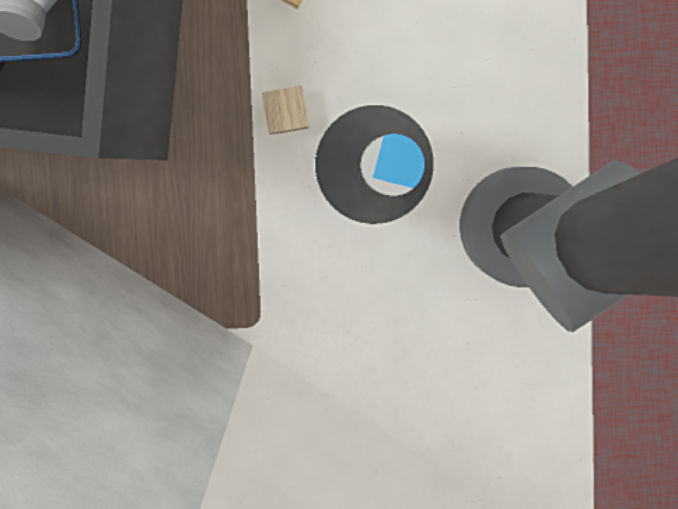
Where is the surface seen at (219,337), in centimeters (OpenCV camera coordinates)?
(-10.2, 7.1, 64.7)

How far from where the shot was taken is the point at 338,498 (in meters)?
0.71

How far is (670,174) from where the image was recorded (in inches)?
11.55

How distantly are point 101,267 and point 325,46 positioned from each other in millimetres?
269

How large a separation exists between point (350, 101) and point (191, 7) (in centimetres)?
16.0

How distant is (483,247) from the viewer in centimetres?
65.1

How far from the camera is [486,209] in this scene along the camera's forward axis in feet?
2.12

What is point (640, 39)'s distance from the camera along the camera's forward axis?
1.57 metres

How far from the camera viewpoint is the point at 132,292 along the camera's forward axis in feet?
2.02

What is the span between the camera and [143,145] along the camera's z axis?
0.56m

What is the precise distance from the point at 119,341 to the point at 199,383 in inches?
2.40

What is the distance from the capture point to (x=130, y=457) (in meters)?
0.36

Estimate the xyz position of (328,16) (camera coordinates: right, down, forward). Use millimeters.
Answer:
(-9, -206, 658)

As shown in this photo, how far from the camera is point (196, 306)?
2.240ft

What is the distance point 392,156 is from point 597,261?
11.7 cm

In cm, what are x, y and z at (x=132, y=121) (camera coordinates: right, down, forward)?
(-14.3, -9.2, 52.1)
